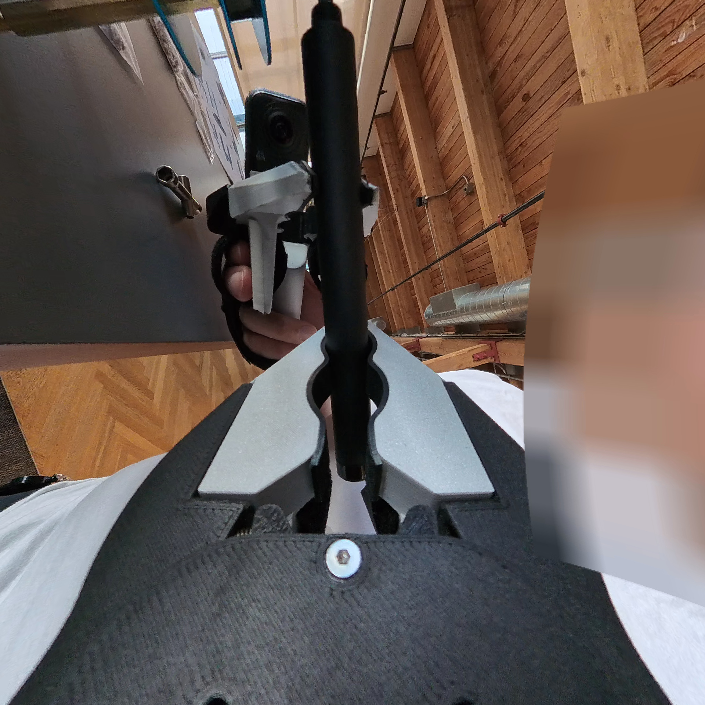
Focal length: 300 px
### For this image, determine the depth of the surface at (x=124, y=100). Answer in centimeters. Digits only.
15.9

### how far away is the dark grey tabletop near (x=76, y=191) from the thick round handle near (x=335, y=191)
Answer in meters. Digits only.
0.089

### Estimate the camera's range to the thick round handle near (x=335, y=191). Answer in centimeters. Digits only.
9.3

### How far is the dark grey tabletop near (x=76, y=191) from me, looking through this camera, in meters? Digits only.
0.101

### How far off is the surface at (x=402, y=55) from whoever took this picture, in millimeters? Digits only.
3980

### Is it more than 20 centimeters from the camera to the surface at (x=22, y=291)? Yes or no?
no

